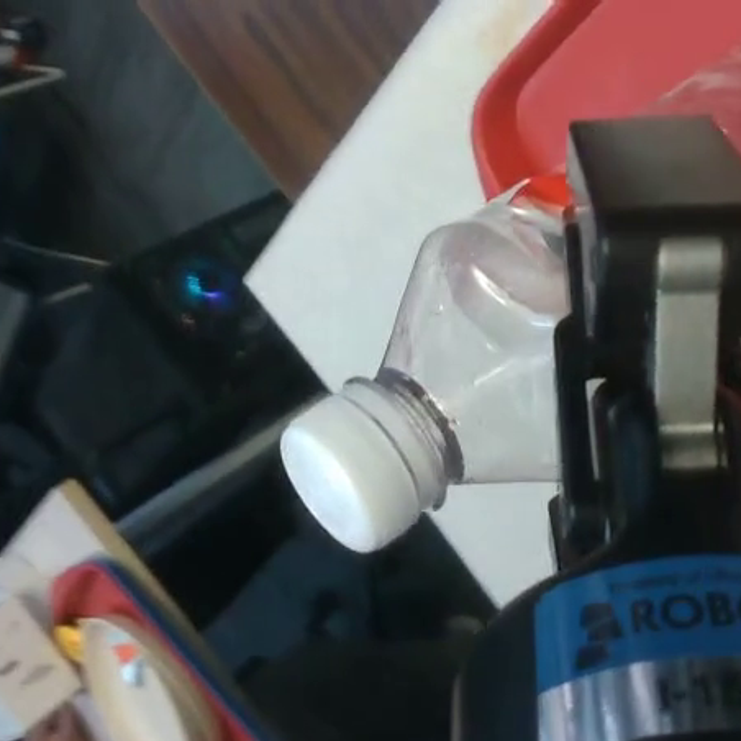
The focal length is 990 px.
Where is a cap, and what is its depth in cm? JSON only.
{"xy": [353, 468], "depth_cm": 26.5}
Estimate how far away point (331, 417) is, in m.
0.272
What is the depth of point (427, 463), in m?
0.272
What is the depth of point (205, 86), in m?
0.601
